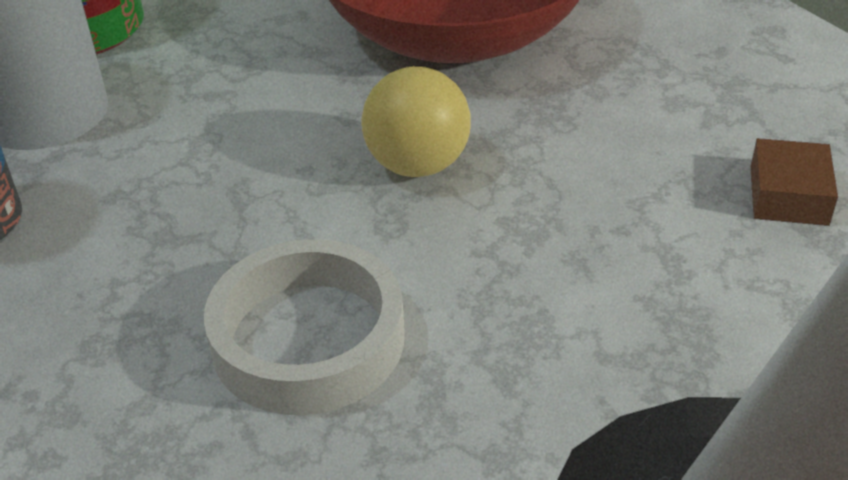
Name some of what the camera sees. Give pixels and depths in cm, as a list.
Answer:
- ball (416, 121): 58.4 cm

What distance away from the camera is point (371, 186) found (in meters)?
0.62

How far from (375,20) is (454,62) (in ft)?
0.21

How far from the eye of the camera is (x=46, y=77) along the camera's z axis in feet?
2.07

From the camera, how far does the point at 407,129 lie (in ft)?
1.92

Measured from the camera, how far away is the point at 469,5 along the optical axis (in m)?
0.77

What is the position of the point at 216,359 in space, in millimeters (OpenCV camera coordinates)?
(-97, 56, 504)

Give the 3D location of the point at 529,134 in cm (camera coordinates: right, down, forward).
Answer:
(6.4, -6.4, 65.5)

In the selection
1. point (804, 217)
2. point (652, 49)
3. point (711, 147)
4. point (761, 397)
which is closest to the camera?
point (761, 397)

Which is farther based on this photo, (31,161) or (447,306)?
(31,161)

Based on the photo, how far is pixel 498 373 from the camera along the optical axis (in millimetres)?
513

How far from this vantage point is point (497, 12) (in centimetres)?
75.6

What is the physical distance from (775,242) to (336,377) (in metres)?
0.25

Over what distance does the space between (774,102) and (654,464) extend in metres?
0.43

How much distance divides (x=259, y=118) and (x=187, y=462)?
26.3cm

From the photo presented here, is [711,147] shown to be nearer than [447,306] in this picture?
No

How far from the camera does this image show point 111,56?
2.414ft

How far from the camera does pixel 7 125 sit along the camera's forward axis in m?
0.65
